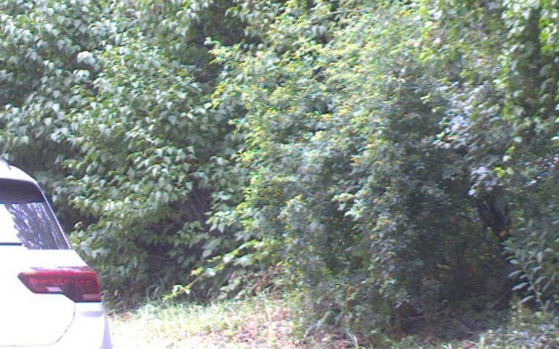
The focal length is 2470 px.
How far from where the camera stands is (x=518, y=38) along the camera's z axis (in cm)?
1358

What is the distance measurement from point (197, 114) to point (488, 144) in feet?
17.5

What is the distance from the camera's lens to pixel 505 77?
14.8 m

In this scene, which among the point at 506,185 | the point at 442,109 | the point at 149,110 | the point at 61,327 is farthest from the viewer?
the point at 149,110

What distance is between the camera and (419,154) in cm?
1549

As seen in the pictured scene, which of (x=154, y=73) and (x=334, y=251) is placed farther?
(x=154, y=73)

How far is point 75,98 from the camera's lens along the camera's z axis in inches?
838

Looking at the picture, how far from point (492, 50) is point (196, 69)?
6.44 meters

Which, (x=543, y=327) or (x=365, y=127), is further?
(x=365, y=127)

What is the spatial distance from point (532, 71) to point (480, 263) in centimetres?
437

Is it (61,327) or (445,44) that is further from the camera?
(445,44)

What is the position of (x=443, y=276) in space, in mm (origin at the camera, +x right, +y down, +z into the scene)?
(1060, 656, 15914)

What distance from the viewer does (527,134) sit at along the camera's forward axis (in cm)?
1502

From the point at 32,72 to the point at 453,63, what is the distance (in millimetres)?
9305

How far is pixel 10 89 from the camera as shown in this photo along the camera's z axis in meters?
21.9

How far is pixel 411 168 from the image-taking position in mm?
15333

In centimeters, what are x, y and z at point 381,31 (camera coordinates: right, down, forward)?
(69, -96, 1671)

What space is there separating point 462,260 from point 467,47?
108 inches

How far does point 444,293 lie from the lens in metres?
15.8

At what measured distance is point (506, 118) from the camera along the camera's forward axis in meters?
14.6

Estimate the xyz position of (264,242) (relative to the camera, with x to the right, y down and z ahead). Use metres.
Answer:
(-0.12, 0.52, 19.24)

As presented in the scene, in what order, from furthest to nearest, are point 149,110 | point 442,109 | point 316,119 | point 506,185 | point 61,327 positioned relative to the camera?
point 149,110, point 316,119, point 442,109, point 506,185, point 61,327

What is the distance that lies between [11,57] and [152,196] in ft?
8.44
